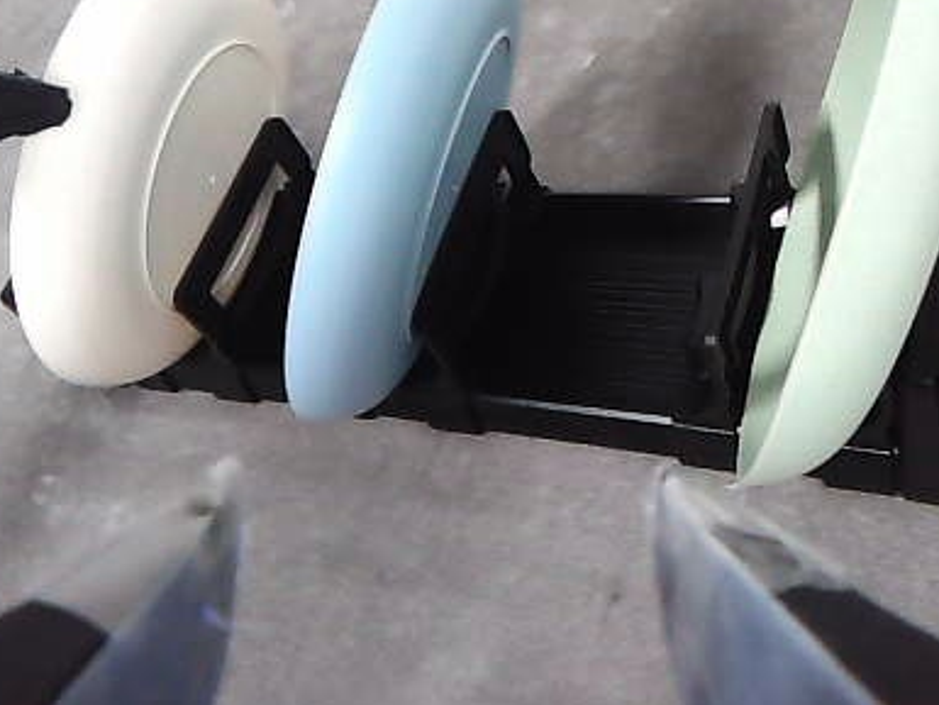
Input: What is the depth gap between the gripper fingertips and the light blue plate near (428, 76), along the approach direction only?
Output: About 21.1 centimeters, forward only.
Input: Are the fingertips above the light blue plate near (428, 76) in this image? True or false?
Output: False.
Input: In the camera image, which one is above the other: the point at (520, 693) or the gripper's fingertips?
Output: The gripper's fingertips appear above the point at (520, 693) in the camera image.
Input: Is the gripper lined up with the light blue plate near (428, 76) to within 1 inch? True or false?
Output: True
